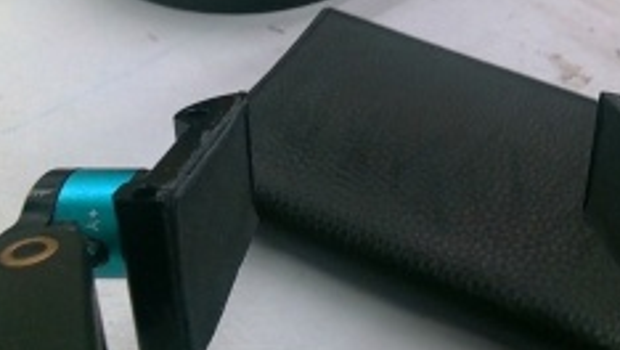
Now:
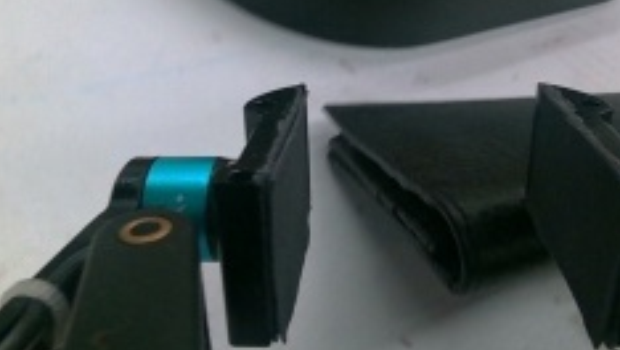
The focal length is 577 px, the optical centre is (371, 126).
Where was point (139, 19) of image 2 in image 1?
[79, 41]
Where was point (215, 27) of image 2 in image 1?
[150, 29]
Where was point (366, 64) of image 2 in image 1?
[293, 23]
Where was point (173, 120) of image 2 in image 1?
[131, 116]
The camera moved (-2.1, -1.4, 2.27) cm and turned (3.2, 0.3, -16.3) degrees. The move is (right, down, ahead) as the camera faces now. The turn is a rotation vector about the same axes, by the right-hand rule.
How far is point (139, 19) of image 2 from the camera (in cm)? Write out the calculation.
In image 1: (79, 41)
Lens distortion: small
Corrected for the turn = (79, 41) rotated by (-3.2, -0.3, 16.3) degrees = (109, -5)
Parallax in x = 109 − 139 = -30 px
Pixels from centre = 109 − 371 = -262 px
Depth = (focal length × move right − pixels from centre × move ahead) ÷ parallax = (577 × (-2.1) − (-262) × 2.27) ÷ (-30) = (-1211.7 − (-594.74)) ÷ (-30) = -616.96 ÷ (-30) = 20.6 cm
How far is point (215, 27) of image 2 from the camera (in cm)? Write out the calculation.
In image 1: (150, 29)
Lens distortion: small
Corrected for the turn = (150, 29) rotated by (-3.2, -0.3, 16.3) degrees = (180, 3)
Parallax in x = 180 − 215 = -35 px
Pixels from centre = 180 − 371 = -191 px
Depth = (focal length × move right − pixels from centre × move ahead) ÷ parallax = (577 × (-2.1) − (-191) × 2.27) ÷ (-35) = (-1211.7 − (-433.57)) ÷ (-35) = -778.13 ÷ (-35) = 22.2 cm
